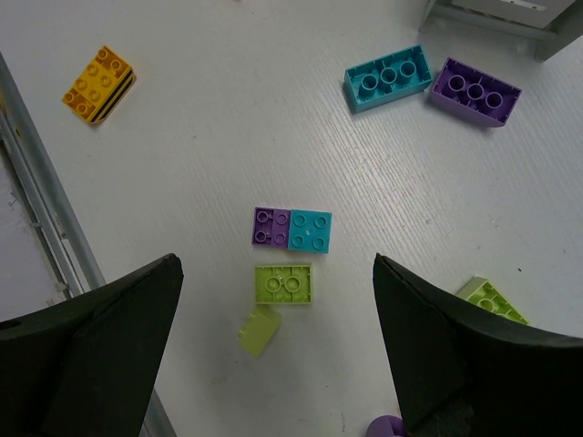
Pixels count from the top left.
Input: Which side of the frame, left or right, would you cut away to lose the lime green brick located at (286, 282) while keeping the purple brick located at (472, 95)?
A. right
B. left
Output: B.
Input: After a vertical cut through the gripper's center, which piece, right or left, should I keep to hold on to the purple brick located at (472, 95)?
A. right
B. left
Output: A.
